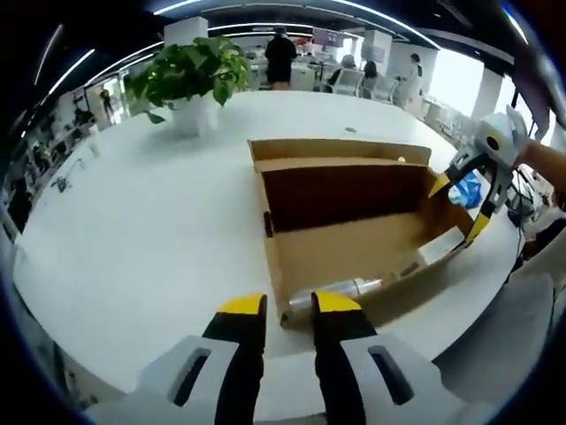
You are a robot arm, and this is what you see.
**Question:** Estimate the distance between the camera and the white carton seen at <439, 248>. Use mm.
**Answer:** about 174 millimeters

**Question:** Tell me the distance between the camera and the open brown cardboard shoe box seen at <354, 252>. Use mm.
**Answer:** about 239 millimeters

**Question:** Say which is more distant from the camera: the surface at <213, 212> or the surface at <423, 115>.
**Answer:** the surface at <423, 115>

